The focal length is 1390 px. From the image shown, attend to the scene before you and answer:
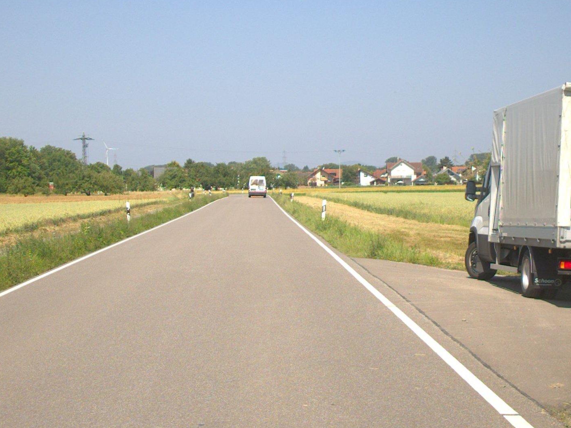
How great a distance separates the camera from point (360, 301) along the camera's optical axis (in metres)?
17.6

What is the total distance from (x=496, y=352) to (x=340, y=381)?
7.72ft

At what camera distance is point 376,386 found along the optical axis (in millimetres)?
10345

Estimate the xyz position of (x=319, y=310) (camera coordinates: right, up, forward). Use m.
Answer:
(0.40, -1.13, 16.38)

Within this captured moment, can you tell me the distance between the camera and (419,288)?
1990 centimetres

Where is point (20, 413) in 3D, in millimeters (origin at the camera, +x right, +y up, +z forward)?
(-1777, -1326, 9281)

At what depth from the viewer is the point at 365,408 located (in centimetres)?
942

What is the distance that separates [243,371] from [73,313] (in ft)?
19.2

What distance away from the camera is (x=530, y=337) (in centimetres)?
1397

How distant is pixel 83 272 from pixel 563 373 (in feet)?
48.0

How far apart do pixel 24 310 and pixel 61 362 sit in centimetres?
550

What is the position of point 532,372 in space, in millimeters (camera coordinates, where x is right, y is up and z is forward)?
(1999, -1275, 11295)

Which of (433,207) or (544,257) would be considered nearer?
(544,257)

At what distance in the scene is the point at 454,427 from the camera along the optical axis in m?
8.62

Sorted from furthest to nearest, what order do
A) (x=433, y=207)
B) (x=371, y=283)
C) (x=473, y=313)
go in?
(x=433, y=207) > (x=371, y=283) > (x=473, y=313)

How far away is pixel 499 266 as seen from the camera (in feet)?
75.5

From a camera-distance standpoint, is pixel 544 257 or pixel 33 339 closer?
pixel 33 339

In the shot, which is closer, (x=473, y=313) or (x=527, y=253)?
(x=473, y=313)

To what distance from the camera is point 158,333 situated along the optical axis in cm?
1398

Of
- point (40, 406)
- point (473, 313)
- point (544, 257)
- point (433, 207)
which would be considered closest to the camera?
point (40, 406)

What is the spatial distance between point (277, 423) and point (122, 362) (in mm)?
3315

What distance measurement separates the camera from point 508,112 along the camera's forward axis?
21797mm

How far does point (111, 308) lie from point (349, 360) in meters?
5.81
